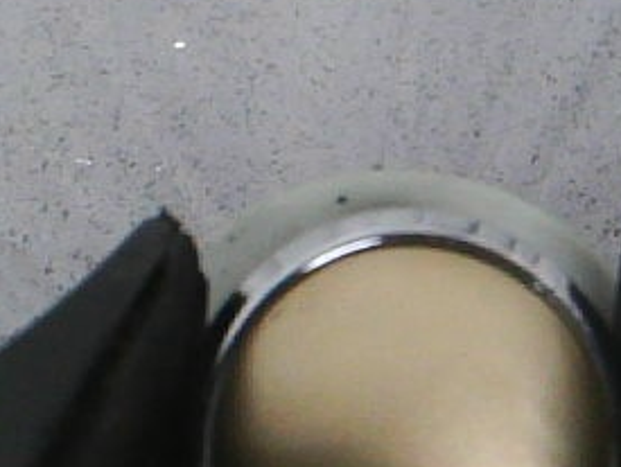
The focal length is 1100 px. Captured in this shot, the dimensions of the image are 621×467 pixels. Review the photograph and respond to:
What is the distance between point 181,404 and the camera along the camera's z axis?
0.11 metres

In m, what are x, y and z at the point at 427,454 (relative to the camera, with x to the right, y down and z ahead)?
(0.011, 0.020, 0.105)

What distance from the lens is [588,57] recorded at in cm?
37.0

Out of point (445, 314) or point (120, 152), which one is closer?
point (445, 314)

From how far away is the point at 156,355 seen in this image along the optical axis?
106mm

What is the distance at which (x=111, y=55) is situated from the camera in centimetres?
38.4

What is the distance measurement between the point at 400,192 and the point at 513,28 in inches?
10.68

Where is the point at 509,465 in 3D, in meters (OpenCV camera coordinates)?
(0.018, 0.021, 0.104)

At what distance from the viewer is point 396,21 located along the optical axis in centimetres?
37.9

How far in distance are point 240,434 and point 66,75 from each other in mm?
294

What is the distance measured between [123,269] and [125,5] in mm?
297

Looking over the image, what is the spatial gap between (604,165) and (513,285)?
265 millimetres

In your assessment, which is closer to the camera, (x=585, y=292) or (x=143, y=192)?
(x=585, y=292)

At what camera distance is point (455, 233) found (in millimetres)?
111

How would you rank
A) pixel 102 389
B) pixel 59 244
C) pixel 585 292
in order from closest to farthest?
pixel 102 389 → pixel 585 292 → pixel 59 244

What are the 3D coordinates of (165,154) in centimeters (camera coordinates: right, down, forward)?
(-4.8, -2.6, 37.4)

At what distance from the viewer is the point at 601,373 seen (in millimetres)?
109

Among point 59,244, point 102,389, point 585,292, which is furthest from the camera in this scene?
point 59,244

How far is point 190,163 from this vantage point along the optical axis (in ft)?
1.22

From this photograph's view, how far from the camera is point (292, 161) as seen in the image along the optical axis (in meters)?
0.37

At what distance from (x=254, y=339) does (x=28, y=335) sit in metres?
0.02

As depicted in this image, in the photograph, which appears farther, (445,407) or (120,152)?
(120,152)
